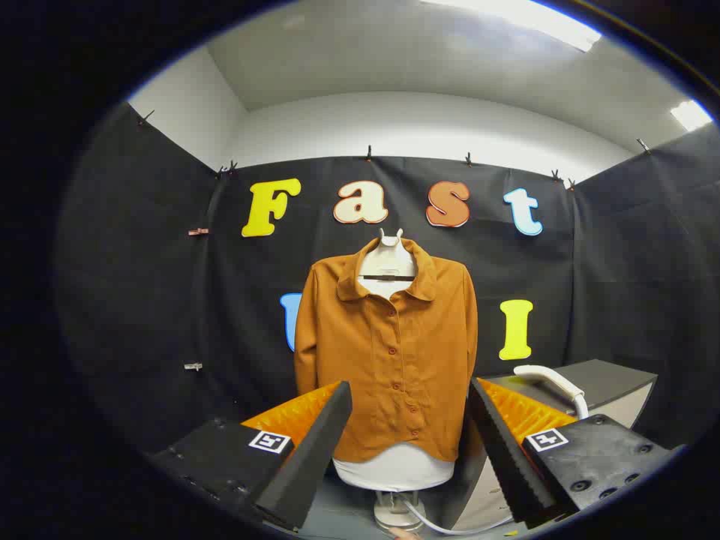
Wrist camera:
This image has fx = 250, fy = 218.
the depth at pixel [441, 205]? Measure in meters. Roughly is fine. About 1.02 meters.
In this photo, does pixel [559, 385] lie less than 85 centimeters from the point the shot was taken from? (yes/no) Yes.
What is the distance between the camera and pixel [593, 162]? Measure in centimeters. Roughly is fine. About 130 centimeters.
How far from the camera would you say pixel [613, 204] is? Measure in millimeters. About 665 millimeters.
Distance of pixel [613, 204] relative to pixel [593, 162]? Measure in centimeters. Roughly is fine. About 141 centimeters.
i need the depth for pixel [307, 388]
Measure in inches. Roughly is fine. About 20 inches.
